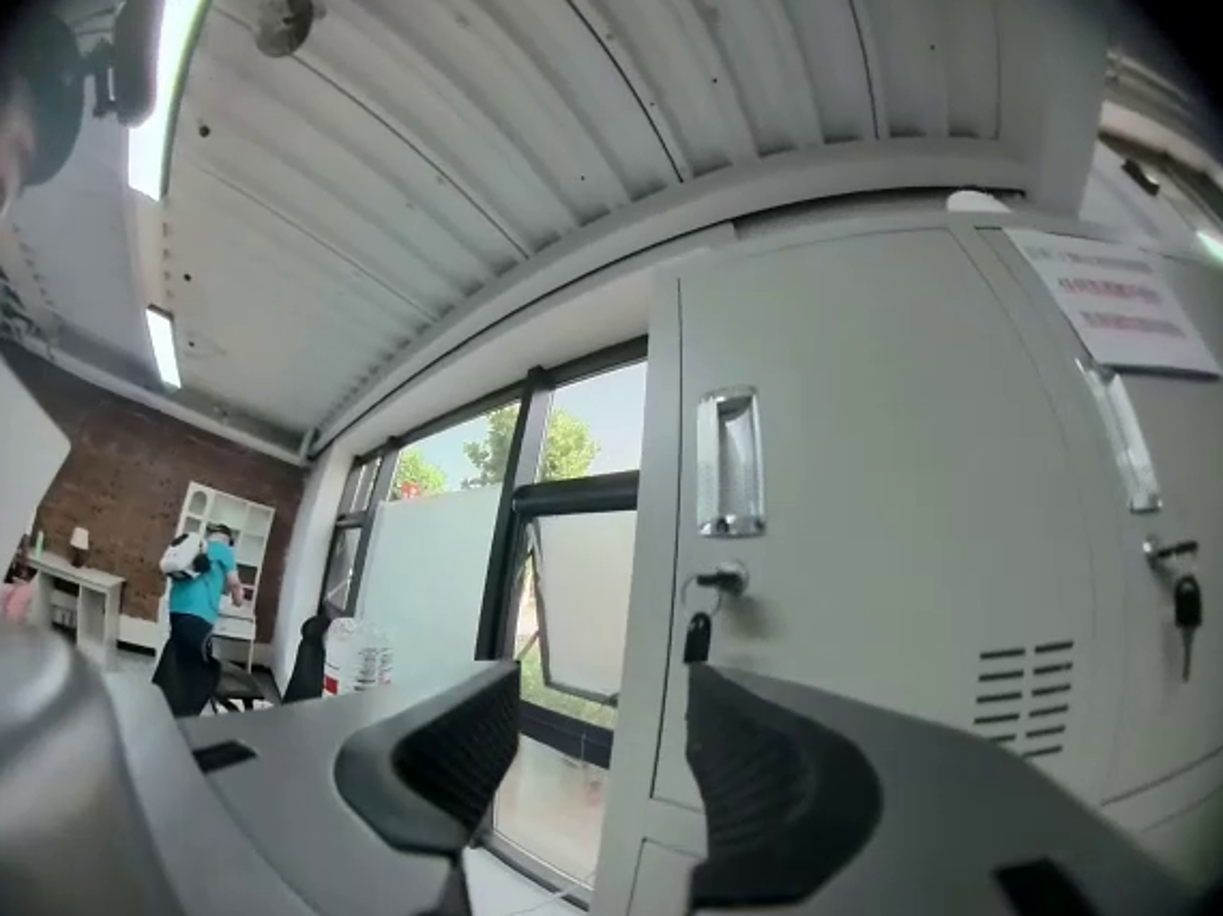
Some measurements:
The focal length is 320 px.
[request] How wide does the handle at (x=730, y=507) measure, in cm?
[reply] 4.0 cm.
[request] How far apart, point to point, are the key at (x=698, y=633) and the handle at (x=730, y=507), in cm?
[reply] 7.8 cm.
